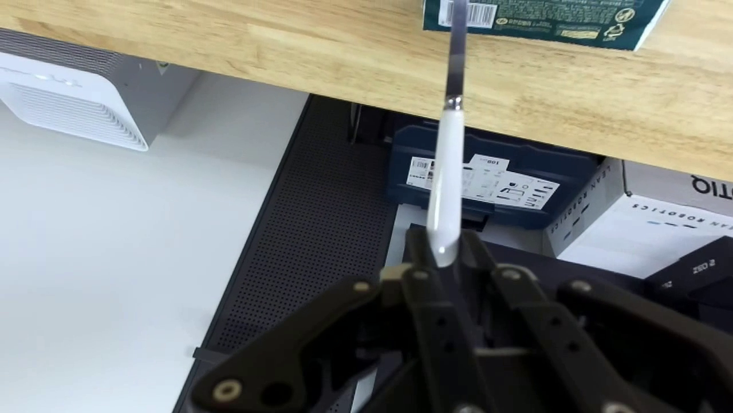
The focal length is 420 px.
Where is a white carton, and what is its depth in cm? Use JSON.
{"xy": [647, 213], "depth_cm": 70.7}
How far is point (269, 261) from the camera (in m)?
0.92
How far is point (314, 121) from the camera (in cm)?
112.1
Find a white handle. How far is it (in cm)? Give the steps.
Location: (444, 207)
Endpoints: (431, 187), (461, 188)
Size in the image = √((461 - 431)² + (188 - 187)²) = 30 px
True size ≈ 1.1 cm
Distance from the camera = focal length × true size / size in the image = 420 × 1.1 / 30 = 15.4 cm
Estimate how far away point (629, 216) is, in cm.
72.7
